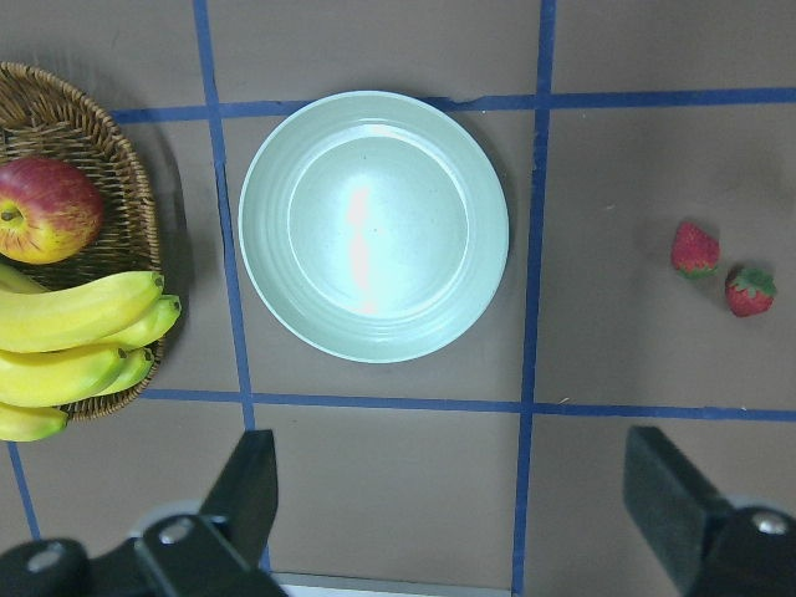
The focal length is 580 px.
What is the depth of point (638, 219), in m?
0.418
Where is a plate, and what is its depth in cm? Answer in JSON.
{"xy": [374, 218], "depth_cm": 43.4}
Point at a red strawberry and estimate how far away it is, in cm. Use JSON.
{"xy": [694, 249], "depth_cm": 39.6}
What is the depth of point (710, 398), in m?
0.454
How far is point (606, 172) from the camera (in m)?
0.410
